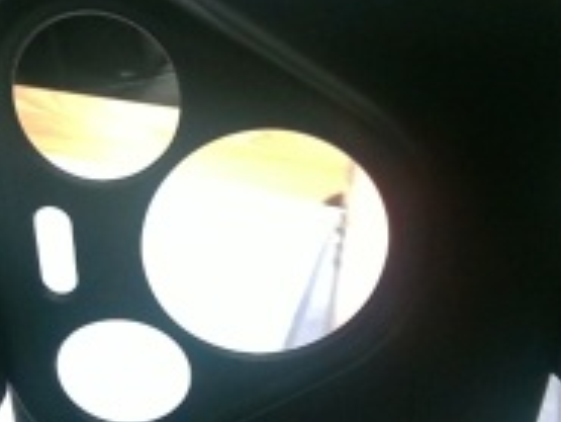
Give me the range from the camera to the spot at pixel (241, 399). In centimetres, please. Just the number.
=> 8.7
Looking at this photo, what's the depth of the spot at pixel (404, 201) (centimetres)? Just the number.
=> 8.0
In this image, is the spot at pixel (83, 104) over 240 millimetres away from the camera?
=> yep
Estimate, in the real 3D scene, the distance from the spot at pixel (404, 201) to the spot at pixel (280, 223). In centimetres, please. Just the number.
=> 32.3
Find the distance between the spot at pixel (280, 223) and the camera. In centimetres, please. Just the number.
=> 40.3
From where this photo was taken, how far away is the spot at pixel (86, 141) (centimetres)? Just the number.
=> 51.0
